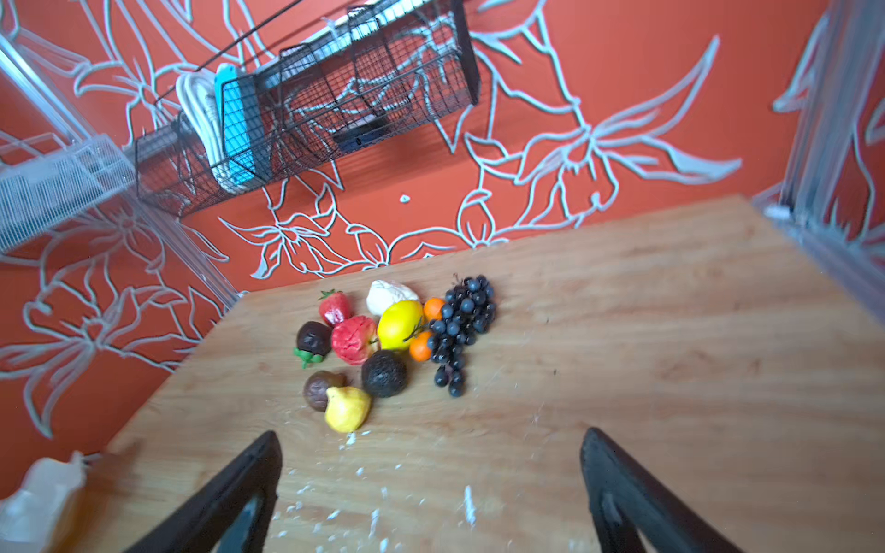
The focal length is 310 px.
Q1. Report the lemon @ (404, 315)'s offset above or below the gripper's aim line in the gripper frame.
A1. down by 18.3 centimetres

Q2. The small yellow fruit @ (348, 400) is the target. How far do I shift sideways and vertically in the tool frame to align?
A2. left by 10.4 centimetres / down by 23.5 centimetres

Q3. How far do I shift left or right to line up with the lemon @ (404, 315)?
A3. left by 3.8 centimetres

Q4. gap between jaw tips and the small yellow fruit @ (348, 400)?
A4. 34.1 centimetres

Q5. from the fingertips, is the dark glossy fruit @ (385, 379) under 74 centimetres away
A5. yes

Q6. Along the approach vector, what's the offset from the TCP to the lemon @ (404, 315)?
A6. 32.4 centimetres

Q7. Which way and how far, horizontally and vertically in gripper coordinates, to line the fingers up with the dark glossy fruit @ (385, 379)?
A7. left by 5.6 centimetres / down by 21.1 centimetres

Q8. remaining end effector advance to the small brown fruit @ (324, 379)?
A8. 26.8 centimetres

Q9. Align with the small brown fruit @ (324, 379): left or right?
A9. left

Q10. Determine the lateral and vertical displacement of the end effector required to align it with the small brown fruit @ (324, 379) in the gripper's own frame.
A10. left by 15.0 centimetres / down by 24.5 centimetres

